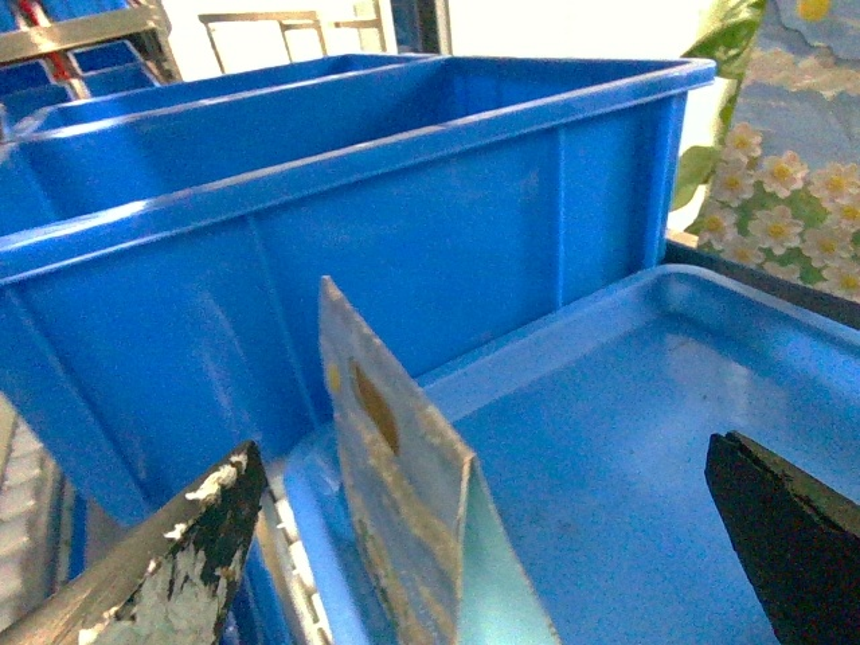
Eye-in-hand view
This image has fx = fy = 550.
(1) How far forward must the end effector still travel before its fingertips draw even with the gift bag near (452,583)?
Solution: 1.7 cm.
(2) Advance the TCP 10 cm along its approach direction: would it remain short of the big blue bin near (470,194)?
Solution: Yep.
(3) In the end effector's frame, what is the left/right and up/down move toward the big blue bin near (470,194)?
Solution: Right by 0.8 cm, down by 2.4 cm.
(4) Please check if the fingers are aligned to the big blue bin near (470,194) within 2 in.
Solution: Yep.
